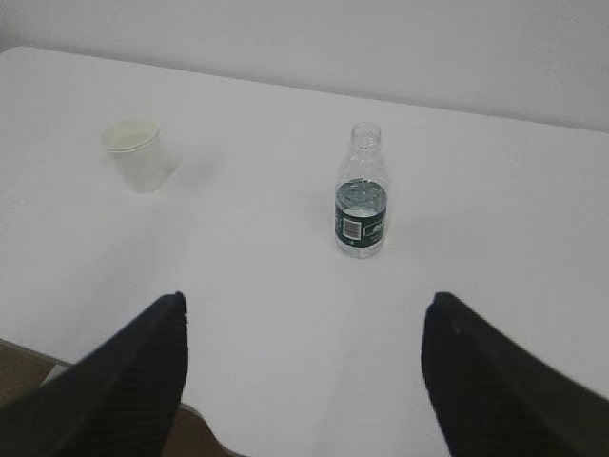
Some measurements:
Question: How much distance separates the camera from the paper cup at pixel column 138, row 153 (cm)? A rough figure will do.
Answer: 61 cm

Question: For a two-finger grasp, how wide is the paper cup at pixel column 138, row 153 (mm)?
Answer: 68 mm

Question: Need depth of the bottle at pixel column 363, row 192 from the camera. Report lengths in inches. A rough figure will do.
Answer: 20 in

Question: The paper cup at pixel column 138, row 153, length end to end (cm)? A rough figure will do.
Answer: 10 cm

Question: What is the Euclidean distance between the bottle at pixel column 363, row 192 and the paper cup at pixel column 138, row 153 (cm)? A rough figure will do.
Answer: 31 cm

